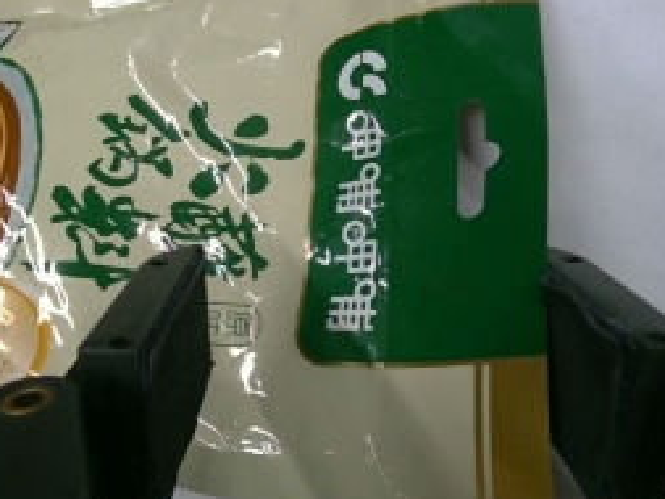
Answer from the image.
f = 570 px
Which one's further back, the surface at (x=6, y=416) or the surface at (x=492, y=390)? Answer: the surface at (x=492, y=390)
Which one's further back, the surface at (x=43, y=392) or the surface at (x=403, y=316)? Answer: the surface at (x=403, y=316)
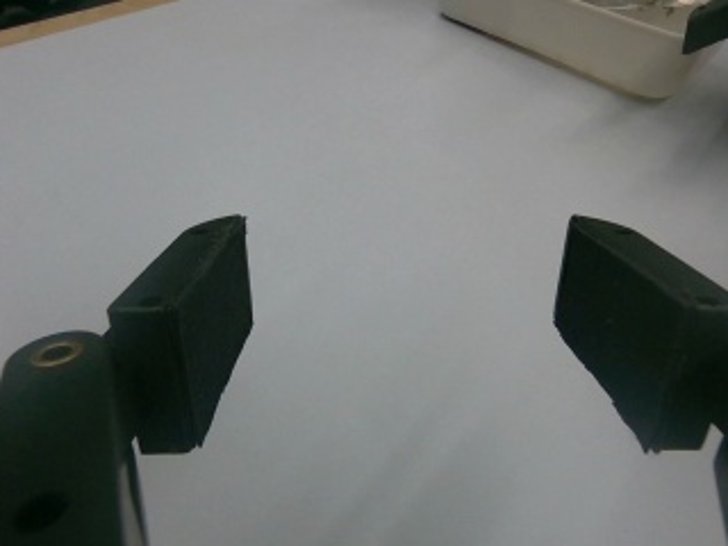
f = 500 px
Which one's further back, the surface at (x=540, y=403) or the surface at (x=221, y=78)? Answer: the surface at (x=221, y=78)
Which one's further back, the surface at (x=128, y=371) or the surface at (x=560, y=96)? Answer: the surface at (x=560, y=96)
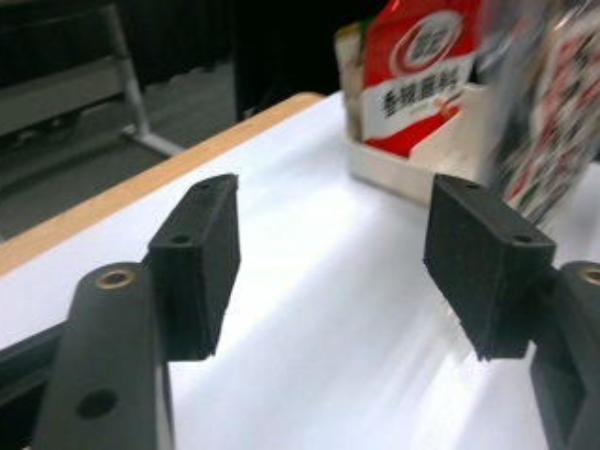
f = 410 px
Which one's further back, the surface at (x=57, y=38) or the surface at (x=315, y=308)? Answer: the surface at (x=57, y=38)
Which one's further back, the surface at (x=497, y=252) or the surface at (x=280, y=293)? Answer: the surface at (x=280, y=293)
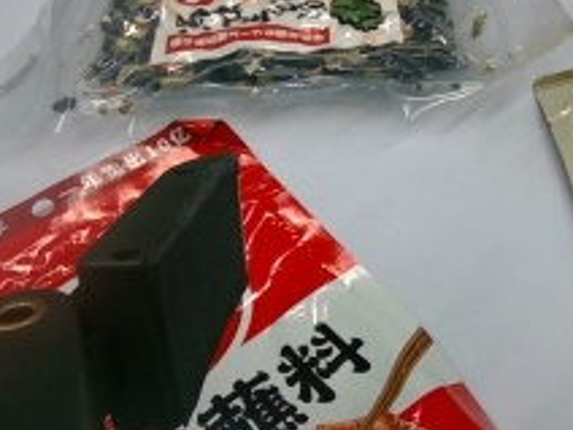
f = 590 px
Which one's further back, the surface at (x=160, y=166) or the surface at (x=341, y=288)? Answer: the surface at (x=160, y=166)
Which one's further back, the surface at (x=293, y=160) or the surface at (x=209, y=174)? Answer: the surface at (x=293, y=160)
